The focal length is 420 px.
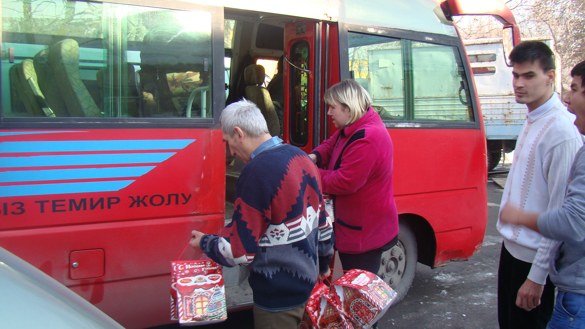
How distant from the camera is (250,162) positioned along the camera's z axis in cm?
184

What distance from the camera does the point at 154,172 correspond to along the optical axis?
8.21 ft

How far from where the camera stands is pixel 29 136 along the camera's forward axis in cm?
222

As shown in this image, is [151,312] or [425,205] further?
[425,205]

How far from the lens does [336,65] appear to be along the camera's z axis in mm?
3260

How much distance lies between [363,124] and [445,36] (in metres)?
1.78

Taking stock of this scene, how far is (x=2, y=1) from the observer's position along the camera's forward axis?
220 cm

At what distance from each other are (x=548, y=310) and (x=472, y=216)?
72.1 inches

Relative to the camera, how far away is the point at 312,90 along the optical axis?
3516mm

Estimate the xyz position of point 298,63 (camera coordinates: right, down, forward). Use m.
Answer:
(0.05, -0.89, 3.70)

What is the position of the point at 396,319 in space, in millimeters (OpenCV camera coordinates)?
(914, 1358, 3668)

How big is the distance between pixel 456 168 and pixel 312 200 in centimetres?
221

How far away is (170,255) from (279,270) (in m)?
1.05

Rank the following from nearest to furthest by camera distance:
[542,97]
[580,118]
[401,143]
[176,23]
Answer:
1. [580,118]
2. [542,97]
3. [176,23]
4. [401,143]

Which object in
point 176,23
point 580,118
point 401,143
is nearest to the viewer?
point 580,118

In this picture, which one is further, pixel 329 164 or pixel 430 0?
pixel 430 0

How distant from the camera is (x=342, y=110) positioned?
2.60 metres

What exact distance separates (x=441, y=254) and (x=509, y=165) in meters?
12.0

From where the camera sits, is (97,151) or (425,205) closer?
(97,151)

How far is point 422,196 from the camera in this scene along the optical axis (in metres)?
3.53

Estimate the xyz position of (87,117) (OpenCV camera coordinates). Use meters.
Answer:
(-1.16, -0.27, 2.37)

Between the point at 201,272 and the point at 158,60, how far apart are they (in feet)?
4.64

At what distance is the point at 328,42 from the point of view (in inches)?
129
